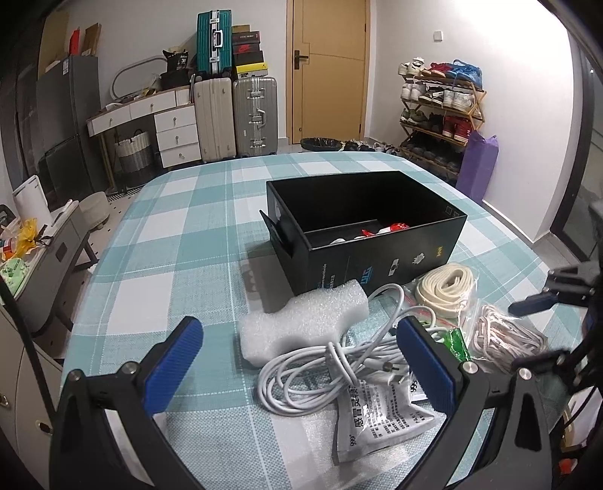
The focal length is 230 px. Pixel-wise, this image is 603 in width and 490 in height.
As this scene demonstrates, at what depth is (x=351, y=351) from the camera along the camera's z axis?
129 millimetres

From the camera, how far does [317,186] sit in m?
0.248

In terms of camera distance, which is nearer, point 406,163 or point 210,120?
point 406,163

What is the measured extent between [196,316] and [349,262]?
138mm

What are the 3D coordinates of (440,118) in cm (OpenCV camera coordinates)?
(103.0, -97.8, 127.7)

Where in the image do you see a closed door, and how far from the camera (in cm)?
(328, 68), 186.7 cm

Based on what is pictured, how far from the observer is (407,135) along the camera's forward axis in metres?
1.848

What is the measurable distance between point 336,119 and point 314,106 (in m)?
0.315

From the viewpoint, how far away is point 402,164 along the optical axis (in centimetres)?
54.8

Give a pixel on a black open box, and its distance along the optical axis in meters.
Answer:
(377, 264), 0.175 meters

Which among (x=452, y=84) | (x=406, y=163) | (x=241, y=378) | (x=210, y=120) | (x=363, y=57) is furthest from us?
(x=363, y=57)

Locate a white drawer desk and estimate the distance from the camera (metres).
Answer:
(166,117), 1.368 metres

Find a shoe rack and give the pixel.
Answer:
(441, 109)

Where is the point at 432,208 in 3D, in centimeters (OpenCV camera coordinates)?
(15.1, -4.9, 23.3)

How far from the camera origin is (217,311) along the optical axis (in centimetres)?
19.1

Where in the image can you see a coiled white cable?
(320, 366)

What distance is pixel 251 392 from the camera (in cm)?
13.7

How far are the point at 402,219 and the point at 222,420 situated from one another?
0.956 ft

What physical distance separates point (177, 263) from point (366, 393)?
0.228 m

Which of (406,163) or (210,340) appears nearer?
(210,340)

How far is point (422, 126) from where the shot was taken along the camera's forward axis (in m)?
1.384

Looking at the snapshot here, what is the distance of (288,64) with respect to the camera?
1.754 m
